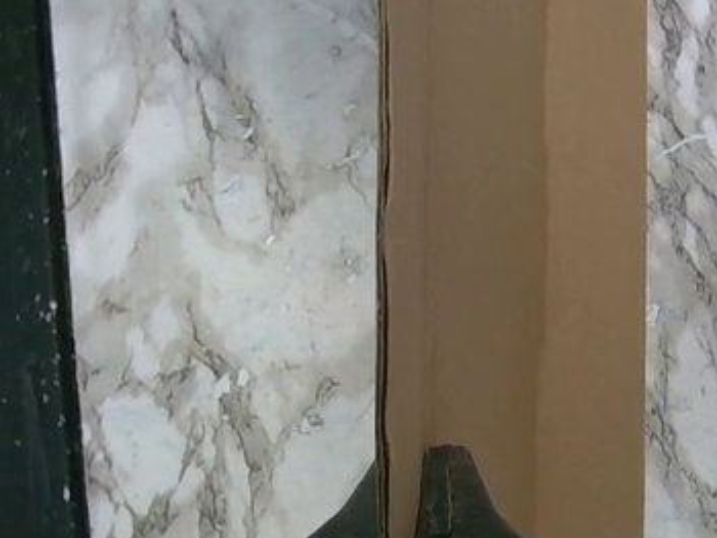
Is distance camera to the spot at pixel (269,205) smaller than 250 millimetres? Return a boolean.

false

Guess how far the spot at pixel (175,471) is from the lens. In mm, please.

It's 386 millimetres away.

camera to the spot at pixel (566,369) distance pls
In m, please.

The spot at pixel (566,369) sits about 0.22 metres away.

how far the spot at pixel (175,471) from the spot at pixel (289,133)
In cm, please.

About 17 centimetres.

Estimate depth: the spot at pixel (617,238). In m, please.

Its depth is about 0.22 metres.

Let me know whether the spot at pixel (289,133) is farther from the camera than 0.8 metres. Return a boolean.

false

